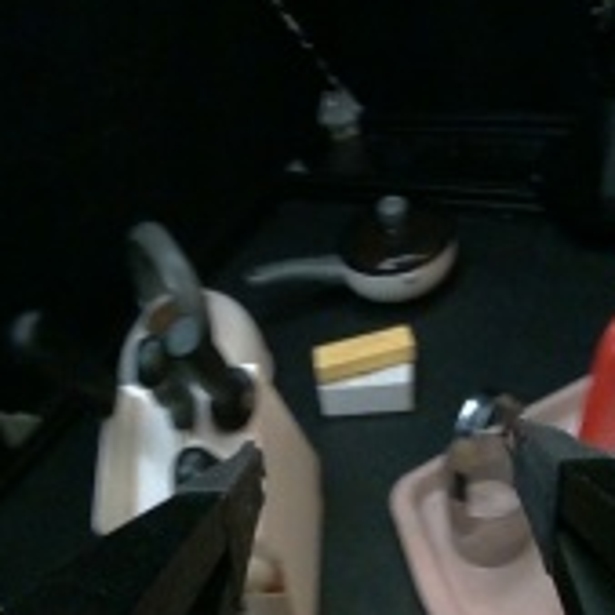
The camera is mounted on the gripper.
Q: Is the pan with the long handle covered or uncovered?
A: The pan is covered with a dark lid that has a knob on top.
Q: Which is further into the scene, the spot at pixel 489,442 or the black pan at 380,252?
A: The black pan at 380,252.
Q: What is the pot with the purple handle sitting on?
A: The handle is light grey, not purple; it's on a dark surface.
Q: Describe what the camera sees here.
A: A dimly lit dark surface holds a lidded pan with a long handle, and a yellow and white block-like object in front of it. On the left is a pale container with dark-handled items in it, and on the right a pink tray holds a clear container with a shiny top. Dark gripper fingers show at the bottom, and part of something red is at the right edge.
Q: Is the small yellow block at 365,362 less than 200 millimetres out from the lens? Return a boolean.
A: False
